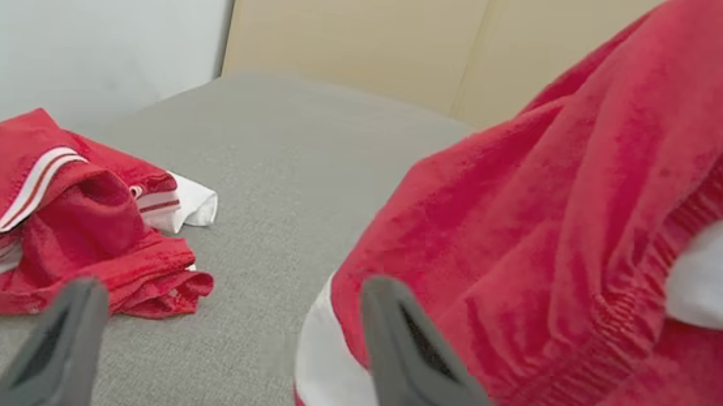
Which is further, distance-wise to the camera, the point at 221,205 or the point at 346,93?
the point at 346,93

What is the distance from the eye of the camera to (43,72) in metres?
0.922

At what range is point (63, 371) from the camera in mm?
77

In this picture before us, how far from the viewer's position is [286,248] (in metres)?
0.511

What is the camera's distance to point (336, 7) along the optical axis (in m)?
1.474

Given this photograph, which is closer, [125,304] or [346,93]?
[125,304]

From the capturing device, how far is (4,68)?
828 mm

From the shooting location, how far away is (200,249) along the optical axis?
0.475m

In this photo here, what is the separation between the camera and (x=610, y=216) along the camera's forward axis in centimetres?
18.6

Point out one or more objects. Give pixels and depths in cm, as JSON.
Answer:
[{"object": "striped red garment", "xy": [34, 221], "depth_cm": 36.6}, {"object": "shorts", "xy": [556, 272], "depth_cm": 18.8}]

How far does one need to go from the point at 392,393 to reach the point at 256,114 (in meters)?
0.725

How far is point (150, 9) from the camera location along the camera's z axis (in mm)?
1194

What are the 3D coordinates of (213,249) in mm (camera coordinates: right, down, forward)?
(-113, 36, 480)

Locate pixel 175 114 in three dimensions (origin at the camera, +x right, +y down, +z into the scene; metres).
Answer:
(-0.219, -0.107, 0.742)

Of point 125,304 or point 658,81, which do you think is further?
point 125,304

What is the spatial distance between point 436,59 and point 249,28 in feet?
1.426

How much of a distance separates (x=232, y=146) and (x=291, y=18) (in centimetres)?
90.7

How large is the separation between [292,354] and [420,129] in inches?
20.49
